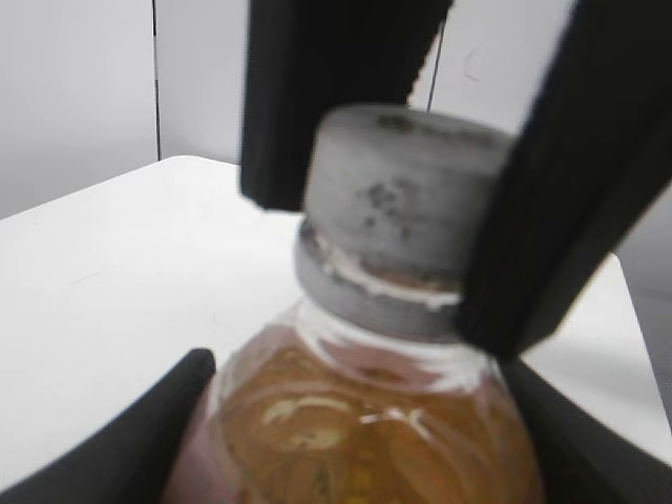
How far does the camera sit from the spot at pixel column 454, row 64, in centimetres? Round it.
Answer: 57
How far is the spot at pixel column 221, row 45 from me, looking through this camera, in centimetres? Round it.
Answer: 66
What depth does the camera see the spot at pixel column 14, row 197 at, in centimetres? Round it.
Answer: 59
I'd like the distance from the camera to the spot at pixel column 622, row 391. (in centimetres) Round it.
Answer: 35
